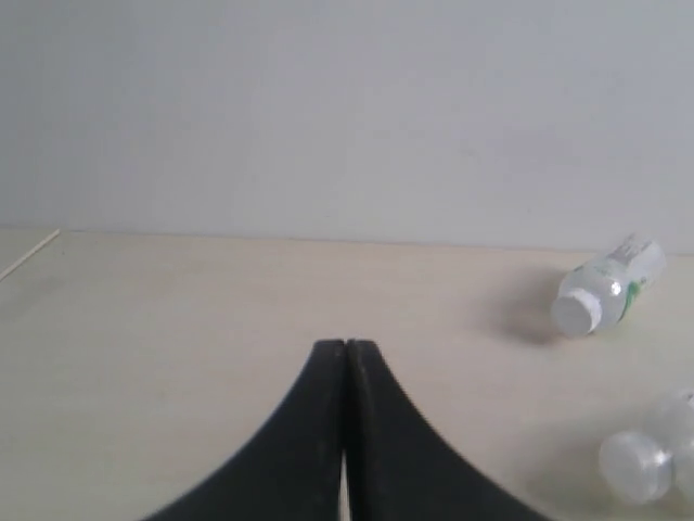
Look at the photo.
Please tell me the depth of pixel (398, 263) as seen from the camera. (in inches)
26.0

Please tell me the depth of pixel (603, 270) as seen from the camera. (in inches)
20.5

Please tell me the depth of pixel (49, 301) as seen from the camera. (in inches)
21.7

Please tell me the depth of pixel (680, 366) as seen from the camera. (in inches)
19.4

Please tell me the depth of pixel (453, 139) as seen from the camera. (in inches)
25.5

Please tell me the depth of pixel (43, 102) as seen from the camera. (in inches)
25.2

